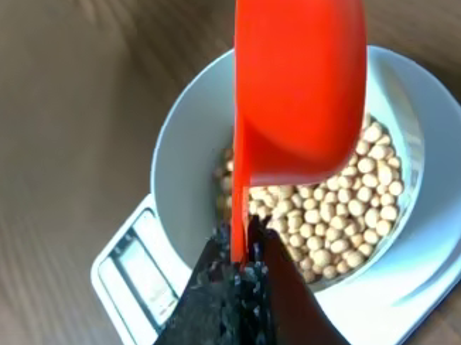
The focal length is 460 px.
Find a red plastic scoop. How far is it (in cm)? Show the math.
Pixel: (299, 12)
Edge pixels: (236, 104), (362, 107)
Span in pixels = sqrt((362 - 236)^2 + (107 - 104)^2) = 126 px
Physical span ≈ 2.8 cm
Depth = focal length * physical span / span in pixels = 460 * 2.8 / 126 = 10.2 cm
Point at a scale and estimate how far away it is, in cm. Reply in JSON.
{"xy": [378, 306], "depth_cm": 19.5}
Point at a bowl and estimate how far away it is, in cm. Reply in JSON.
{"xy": [195, 135], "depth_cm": 23.2}
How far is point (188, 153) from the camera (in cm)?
22.9
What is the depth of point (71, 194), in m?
0.345
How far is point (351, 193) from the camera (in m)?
0.203
